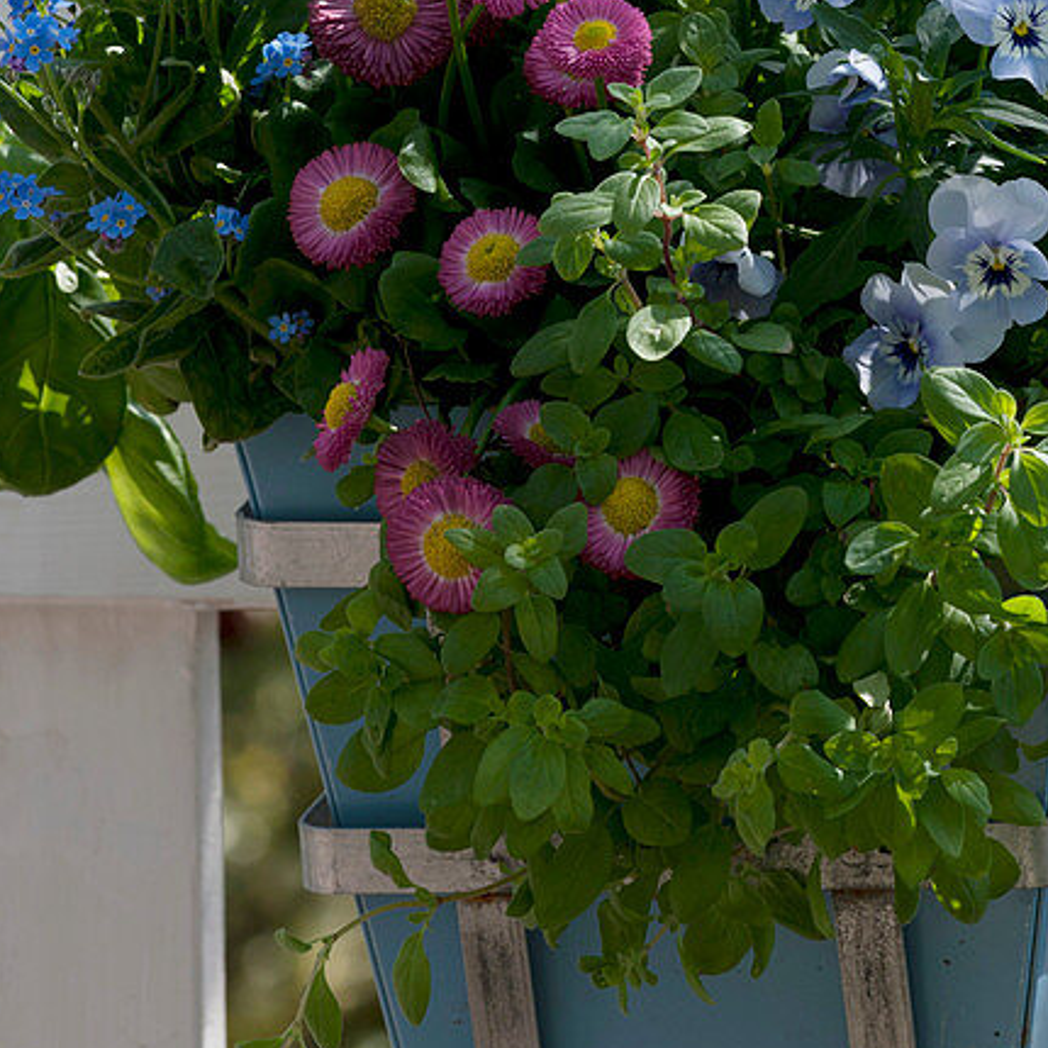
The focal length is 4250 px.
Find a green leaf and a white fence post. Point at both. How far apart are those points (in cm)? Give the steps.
Green leaf: pixel (40, 391), depth ≈ 100.4 cm
White fence post: pixel (57, 910), depth ≈ 114.1 cm
Difference in the image plane ≈ 15.1 cm
Depth difference = 114.1 - 100.4 = 13.7 cm
Straight-line distance = √(difference in the image plane² + depth difference²) = √(15.1² + 13.7²) = 20.4 cm
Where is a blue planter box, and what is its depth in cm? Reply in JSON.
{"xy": [795, 1007], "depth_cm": 97.8}
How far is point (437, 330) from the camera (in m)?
0.928
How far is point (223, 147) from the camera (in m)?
0.959
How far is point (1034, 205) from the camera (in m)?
0.926
